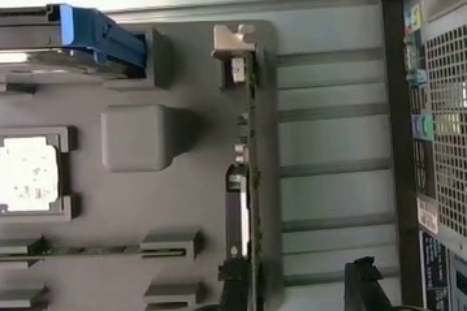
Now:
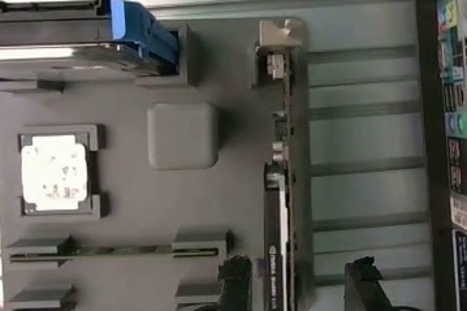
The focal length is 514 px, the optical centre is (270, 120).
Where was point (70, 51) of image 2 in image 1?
[25, 56]
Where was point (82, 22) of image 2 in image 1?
[34, 28]
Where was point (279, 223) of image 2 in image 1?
[240, 223]
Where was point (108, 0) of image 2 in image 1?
[58, 7]
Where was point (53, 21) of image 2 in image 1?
[6, 27]
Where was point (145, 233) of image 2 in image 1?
[116, 234]
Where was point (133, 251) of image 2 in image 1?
[103, 252]
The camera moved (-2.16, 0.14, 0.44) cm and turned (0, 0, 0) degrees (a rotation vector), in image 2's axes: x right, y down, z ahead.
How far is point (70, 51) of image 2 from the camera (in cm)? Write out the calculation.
Same point in image 1: (25, 56)
Lens distortion: small
Corrected for the turn = (25, 56) rotated by (0, 0, 0) degrees = (25, 56)
Shift in x = 25 − 70 = -45 px
Pixels from centre = 25 − 270 = -245 px
Depth = (focal length × move right − pixels from centre × move ahead) ÷ shift = (514 × (-2.16) − (-245) × 0.44) ÷ (-45) = (-1110.24 − (-107.8)) ÷ (-45) = -1002.44 ÷ (-45) = 22.3 cm
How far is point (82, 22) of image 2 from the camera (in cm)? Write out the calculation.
Same point in image 1: (34, 28)
Lens distortion: small
Corrected for the turn = (34, 28) rotated by (0, 0, 0) degrees = (34, 28)
Shift in x = 34 − 82 = -48 px
Pixels from centre = 34 − 270 = -236 px
Depth = (focal length × move right − pixels from centre × move ahead) ÷ shift = (514 × (-2.16) − (-236) × 0.44) ÷ (-48) = (-1110.24 − (-103.84)) ÷ (-48) = -1006.4 ÷ (-48) = 21.0 cm
